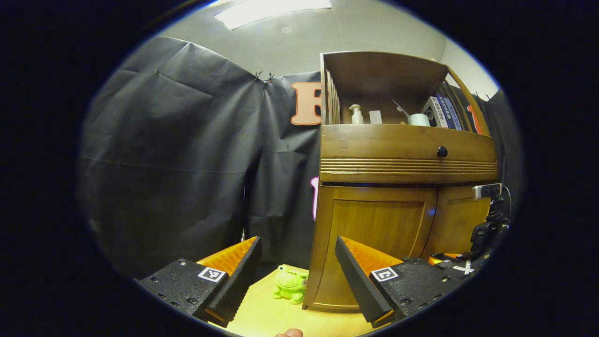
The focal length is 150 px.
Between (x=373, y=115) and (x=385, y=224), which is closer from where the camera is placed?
(x=385, y=224)

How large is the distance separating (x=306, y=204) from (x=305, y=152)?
11.59 inches

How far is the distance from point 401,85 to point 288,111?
0.616 m

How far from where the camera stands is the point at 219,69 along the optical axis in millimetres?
465

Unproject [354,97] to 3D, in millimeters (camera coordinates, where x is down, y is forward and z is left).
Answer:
(-412, 618, -276)

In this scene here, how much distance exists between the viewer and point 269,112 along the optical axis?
2.572 ft

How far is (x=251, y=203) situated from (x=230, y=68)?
0.780 meters

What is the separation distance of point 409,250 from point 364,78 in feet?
2.351

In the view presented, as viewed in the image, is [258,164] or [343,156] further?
[258,164]

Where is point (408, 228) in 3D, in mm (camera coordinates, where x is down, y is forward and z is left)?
(139, 235, -234)

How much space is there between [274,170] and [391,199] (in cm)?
57.7

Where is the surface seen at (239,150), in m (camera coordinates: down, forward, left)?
(-0.095, 0.588, 0.248)

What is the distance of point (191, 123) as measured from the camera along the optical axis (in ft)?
1.318

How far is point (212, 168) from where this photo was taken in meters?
0.470

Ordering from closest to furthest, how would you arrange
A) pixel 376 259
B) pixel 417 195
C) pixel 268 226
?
pixel 376 259
pixel 417 195
pixel 268 226

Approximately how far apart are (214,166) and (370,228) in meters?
0.524

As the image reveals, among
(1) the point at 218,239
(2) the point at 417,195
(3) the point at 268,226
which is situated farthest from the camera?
(3) the point at 268,226

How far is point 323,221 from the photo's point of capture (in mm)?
300

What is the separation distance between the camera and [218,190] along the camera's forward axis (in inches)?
18.81

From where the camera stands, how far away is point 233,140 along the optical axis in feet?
1.878

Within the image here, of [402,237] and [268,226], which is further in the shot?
[268,226]

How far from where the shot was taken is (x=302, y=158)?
0.740 m

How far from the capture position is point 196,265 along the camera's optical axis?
6.2cm
